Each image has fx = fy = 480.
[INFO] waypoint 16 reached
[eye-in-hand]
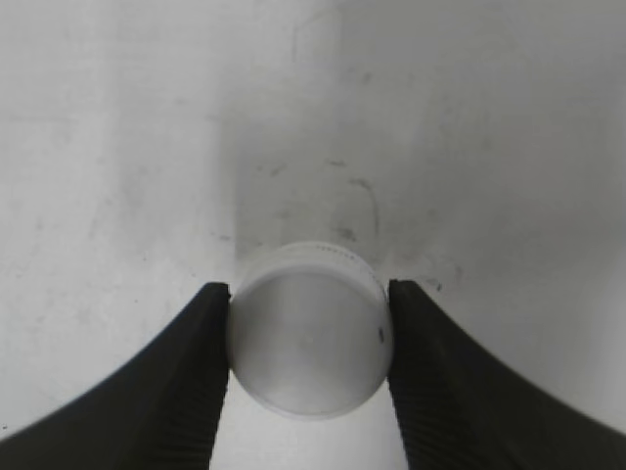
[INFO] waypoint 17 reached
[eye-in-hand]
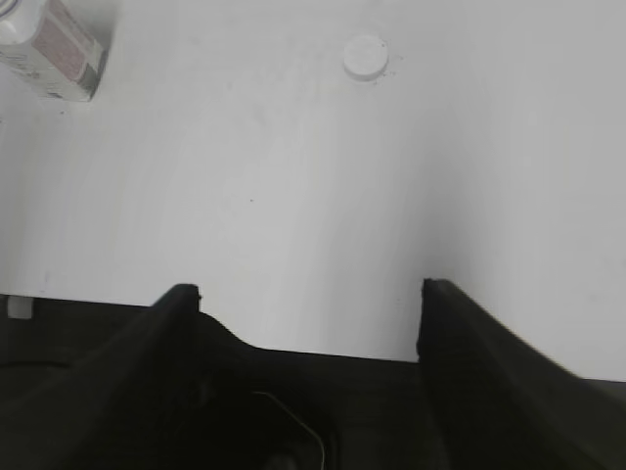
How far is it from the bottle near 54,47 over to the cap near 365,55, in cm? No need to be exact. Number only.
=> 25
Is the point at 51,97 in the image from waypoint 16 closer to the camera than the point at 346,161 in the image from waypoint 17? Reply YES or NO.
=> YES
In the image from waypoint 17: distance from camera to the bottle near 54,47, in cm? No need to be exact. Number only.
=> 37
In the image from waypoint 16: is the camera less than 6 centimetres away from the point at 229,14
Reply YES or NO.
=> NO
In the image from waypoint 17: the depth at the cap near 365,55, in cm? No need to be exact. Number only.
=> 42
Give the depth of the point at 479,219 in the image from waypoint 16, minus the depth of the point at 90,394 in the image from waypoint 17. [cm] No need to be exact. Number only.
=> 5
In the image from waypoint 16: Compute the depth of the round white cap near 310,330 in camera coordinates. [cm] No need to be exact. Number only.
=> 11
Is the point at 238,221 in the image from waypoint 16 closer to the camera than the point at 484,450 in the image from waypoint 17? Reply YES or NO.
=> NO
